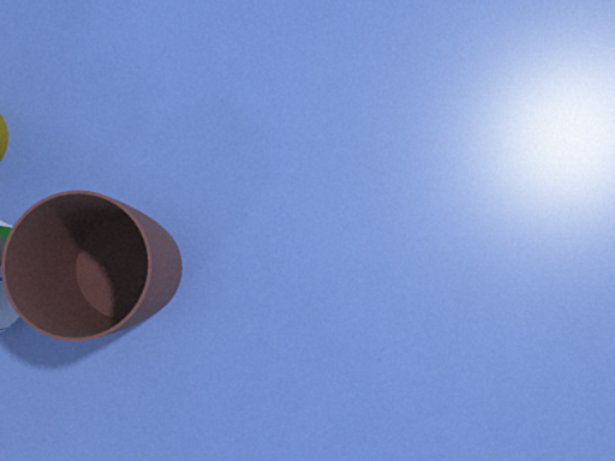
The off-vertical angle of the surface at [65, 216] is 2 degrees.
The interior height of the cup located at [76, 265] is 7.8 centimetres.
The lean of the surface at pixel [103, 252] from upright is 90 degrees.
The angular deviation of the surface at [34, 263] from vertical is 1 degree.
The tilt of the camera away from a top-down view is 4 degrees.
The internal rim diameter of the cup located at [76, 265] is 6.0 centimetres.
